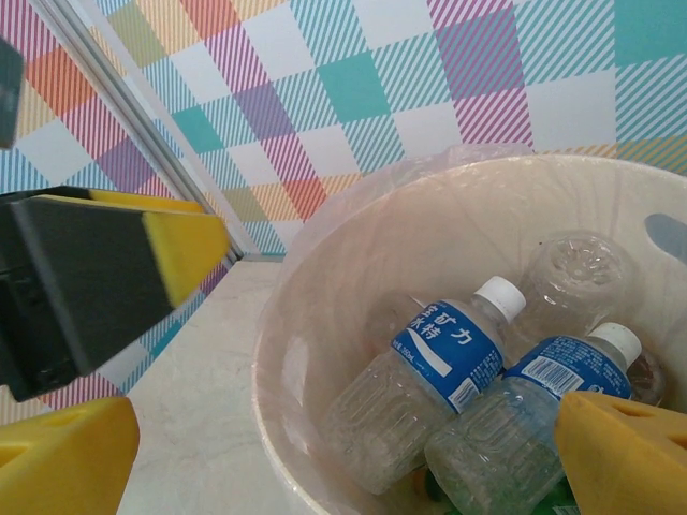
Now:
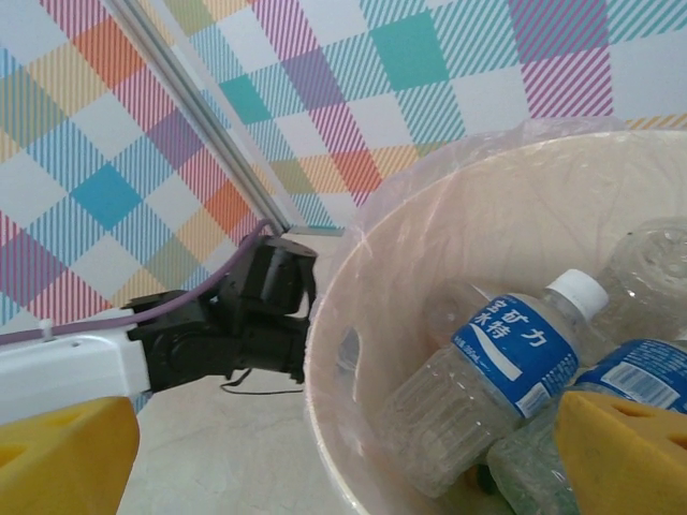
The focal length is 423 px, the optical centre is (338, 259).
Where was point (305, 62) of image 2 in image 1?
[256, 95]
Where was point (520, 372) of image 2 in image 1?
[450, 369]
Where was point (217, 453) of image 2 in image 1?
[166, 485]
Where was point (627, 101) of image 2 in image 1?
[544, 134]
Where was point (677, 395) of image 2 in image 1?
[582, 380]
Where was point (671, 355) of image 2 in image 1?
[577, 347]
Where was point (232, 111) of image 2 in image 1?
[184, 140]
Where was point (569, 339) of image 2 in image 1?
[493, 337]
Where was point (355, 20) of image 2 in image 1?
[303, 58]
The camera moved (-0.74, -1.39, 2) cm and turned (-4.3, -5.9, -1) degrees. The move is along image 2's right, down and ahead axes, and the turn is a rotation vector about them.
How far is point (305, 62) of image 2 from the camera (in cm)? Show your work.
In image 1: (256, 95)
Lens distortion: small
Without the rotation = (256, 95) rotated by (4.3, 5.9, 1) degrees = (302, 59)
Disparity in x = 302 - 305 = -3 px, too small to triangulate
Depth by eye ≈ 63.8 cm
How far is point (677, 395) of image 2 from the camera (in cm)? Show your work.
In image 1: (582, 380)
Lens distortion: small
Without the rotation = (582, 380) rotated by (4.3, 5.9, 1) degrees = (636, 358)
Disparity in x = 636 - 677 = -41 px
Pixels from centre = 636 - 338 = 298 px
Depth = (focal length · move right - pixels from centre · move ahead) / disparity = (423 · (-0.74) - 298 · 2) / (-41) = (-313.02 - 596) / (-41) = -909.02 / (-41) = 22.2 cm
